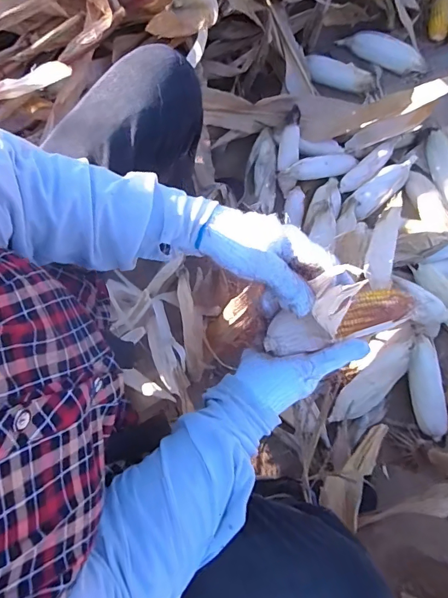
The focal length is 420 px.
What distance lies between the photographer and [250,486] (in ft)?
1.400

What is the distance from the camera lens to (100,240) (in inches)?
15.60

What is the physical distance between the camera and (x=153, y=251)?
1.395 feet

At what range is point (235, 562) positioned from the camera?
40.9 centimetres

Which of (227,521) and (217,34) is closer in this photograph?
(227,521)

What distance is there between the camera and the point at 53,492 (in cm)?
28.6

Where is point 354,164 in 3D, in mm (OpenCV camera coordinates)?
(308, -325, 987)

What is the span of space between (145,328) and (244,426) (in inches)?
17.50

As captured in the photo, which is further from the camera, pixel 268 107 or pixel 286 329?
pixel 268 107

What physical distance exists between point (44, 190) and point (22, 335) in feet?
0.483

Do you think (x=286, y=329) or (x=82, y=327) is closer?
(x=82, y=327)

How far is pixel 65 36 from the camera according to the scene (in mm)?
737

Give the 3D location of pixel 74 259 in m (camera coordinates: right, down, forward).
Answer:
(-0.155, -0.043, 0.425)

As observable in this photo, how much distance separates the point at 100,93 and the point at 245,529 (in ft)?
1.639

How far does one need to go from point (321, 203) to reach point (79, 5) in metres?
0.640

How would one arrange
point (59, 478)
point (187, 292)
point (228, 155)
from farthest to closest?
point (228, 155), point (187, 292), point (59, 478)

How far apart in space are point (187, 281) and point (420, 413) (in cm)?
52.3

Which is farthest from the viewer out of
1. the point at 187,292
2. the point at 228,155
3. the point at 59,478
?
the point at 228,155

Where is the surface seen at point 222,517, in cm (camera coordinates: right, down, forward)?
(-0.3, 19.7, 40.8)

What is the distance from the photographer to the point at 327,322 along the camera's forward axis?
15.96 inches

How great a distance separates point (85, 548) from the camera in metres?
0.306

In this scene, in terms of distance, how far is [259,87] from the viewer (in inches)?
39.01

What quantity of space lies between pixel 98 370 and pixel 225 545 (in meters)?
0.201
